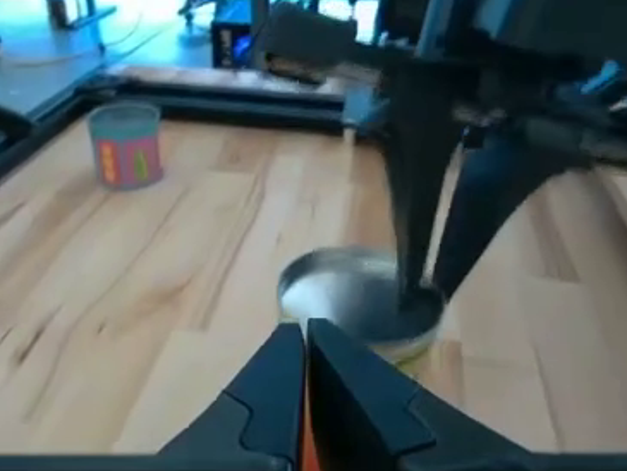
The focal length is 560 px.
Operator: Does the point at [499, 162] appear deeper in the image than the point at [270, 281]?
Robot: no
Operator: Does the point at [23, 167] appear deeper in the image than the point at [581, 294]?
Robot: yes
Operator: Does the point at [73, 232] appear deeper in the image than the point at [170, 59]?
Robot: no
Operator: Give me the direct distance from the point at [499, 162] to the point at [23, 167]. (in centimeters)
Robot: approx. 45.0 centimetres
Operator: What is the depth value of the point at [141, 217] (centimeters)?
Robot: approx. 45.4 centimetres
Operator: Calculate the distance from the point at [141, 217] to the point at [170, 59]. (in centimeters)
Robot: approx. 315.8 centimetres
